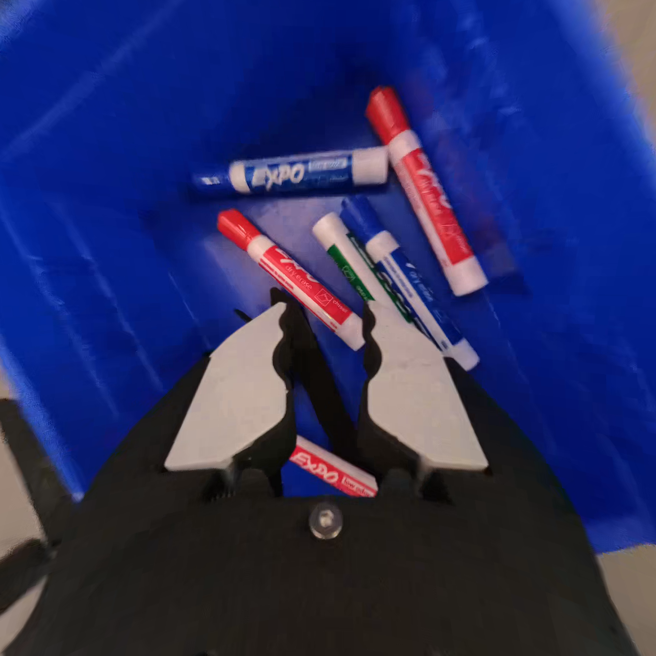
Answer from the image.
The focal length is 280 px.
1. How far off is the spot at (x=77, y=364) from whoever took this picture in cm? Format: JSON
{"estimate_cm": 12.7}
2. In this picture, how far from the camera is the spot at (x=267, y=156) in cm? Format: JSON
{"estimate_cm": 17.8}
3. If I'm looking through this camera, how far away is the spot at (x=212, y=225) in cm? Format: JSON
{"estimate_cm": 19.0}
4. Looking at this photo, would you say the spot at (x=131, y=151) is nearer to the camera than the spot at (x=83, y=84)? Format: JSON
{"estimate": false}
